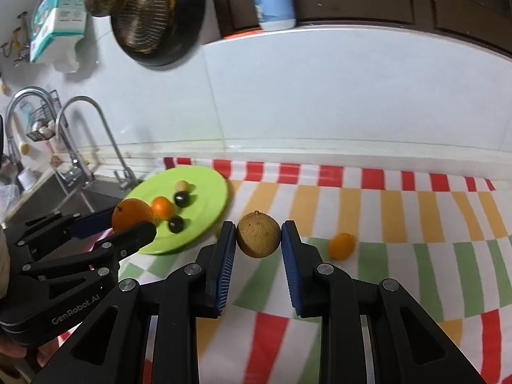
Q: From the camera's point of view, which is nearer: the small yellow round fruit at (257, 229) or the striped cloth at (433, 226)?
A: the small yellow round fruit
Q: So how far is the striped cloth at (433, 226) from the small yellow round fruit at (257, 229)? Round it.
A: 0.29 metres
Q: Could you estimate how far the small orange at (341, 245) is from the camera? Round it.
A: 0.23 metres
Q: Determine whether the small yellow round fruit at (257, 229) is wider than 0.04 metres.
A: nope
